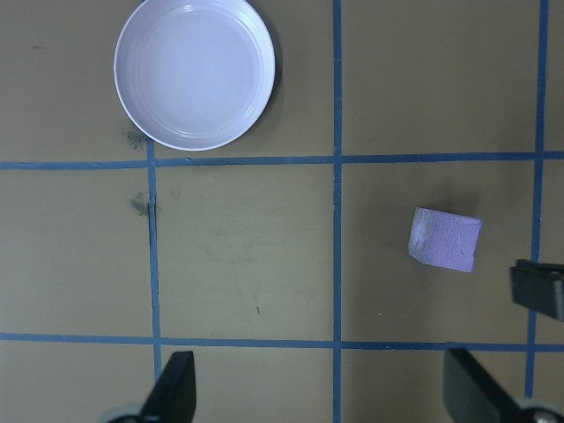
width of the purple block? Measure in cm. A rough figure will do. Format: JSON -> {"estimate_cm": 8}
What depth would a depth sensor at the camera report for the plate? Measure in cm. A rough figure will do. Format: JSON -> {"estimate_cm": 51}
